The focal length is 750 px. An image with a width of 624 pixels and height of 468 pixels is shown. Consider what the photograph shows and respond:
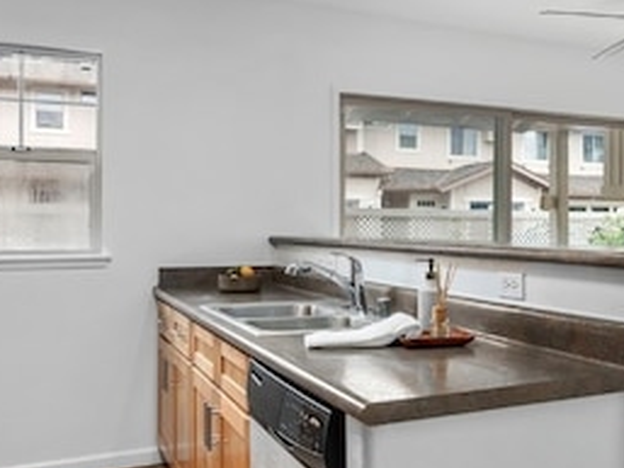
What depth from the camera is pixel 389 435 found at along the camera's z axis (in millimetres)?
1468

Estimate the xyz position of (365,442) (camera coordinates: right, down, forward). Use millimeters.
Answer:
(109, 409, 1464)

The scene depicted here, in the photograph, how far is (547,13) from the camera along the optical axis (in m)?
4.22

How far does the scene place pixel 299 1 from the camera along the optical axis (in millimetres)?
4281

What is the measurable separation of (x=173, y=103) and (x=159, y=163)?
331 mm

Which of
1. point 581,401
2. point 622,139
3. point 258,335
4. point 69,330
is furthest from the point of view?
point 622,139

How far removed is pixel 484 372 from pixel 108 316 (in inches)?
105

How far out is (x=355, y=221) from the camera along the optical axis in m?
4.61

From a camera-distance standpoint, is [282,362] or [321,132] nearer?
[282,362]

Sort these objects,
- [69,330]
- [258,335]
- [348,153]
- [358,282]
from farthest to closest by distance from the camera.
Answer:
[348,153], [69,330], [358,282], [258,335]

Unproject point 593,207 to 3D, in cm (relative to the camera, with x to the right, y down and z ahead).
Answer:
(209, -20, 536)

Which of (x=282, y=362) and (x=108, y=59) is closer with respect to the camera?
(x=282, y=362)

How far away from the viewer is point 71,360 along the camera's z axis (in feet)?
12.8

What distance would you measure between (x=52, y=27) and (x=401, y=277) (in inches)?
90.5

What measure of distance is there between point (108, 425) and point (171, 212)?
3.73ft

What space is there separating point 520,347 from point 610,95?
3950mm

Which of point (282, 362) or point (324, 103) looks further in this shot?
point (324, 103)

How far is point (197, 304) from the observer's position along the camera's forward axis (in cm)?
330

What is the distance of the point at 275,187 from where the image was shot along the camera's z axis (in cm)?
428

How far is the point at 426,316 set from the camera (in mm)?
2335

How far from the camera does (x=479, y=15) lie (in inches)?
177

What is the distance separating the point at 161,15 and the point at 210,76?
39 cm

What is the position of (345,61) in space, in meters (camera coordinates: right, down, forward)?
(0.22, -1.02, 4.46)
